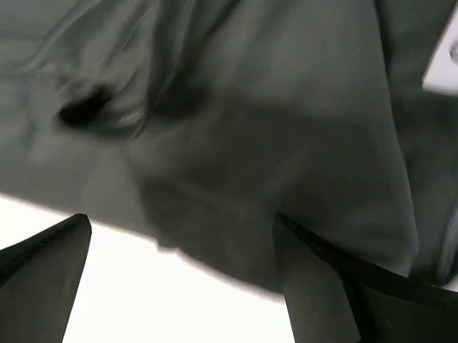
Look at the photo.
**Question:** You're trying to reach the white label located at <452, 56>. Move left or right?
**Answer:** For the white label located at <452, 56>, it's right.

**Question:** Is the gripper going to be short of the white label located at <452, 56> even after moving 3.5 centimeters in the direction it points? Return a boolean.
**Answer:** false

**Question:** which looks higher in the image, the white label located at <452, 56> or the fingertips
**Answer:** The white label located at <452, 56> is higher in the image.

